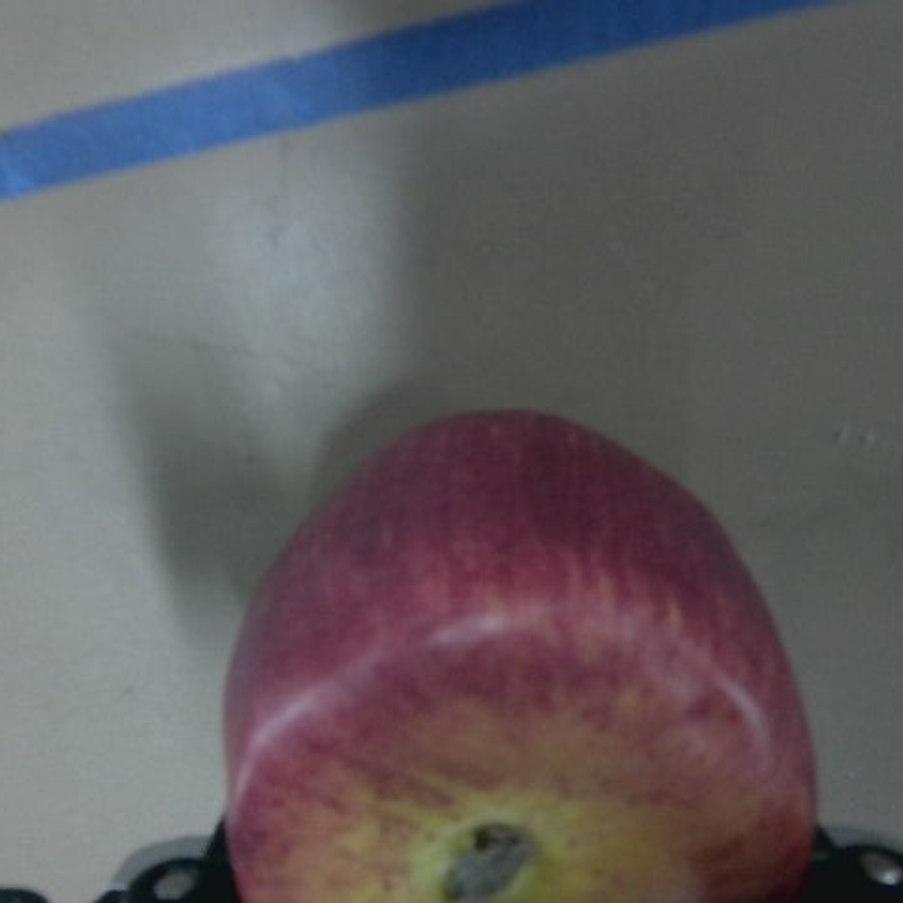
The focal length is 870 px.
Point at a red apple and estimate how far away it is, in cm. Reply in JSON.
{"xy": [510, 681], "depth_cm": 10.3}
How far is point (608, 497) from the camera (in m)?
0.125
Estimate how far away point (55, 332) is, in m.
0.148
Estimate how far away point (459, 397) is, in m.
0.151
